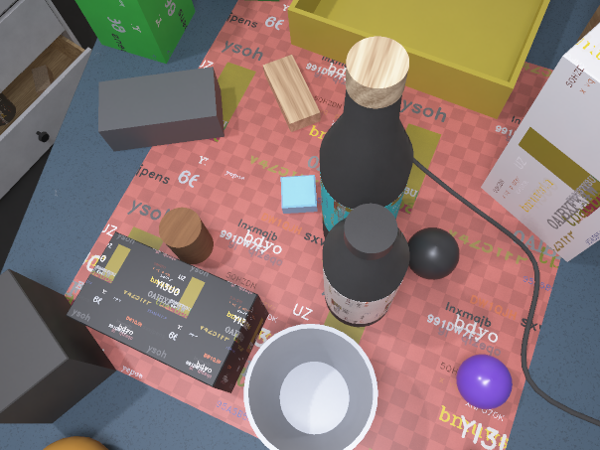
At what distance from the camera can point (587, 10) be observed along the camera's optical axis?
1.769ft

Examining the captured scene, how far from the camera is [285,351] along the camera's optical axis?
1.269ft

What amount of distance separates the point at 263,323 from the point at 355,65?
25.1 cm

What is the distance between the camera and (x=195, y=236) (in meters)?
0.427

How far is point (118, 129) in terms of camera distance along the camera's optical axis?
47.9 centimetres

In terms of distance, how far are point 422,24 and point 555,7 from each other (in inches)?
5.36

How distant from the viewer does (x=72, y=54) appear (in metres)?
1.469

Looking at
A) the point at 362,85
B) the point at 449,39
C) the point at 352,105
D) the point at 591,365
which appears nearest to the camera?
the point at 362,85

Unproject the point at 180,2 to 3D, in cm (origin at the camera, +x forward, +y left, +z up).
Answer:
(53.1, 11.8, 22.0)

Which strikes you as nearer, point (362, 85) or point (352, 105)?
point (362, 85)

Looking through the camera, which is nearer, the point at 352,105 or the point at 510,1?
the point at 352,105

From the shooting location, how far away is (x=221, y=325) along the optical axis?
1.235 feet

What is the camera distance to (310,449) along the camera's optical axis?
1.176ft

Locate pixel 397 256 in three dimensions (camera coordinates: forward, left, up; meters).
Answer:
(0.327, -0.059, -0.019)

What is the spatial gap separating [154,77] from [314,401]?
0.319m

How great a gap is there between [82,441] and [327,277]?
0.213 meters

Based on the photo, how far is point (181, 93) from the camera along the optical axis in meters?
0.487

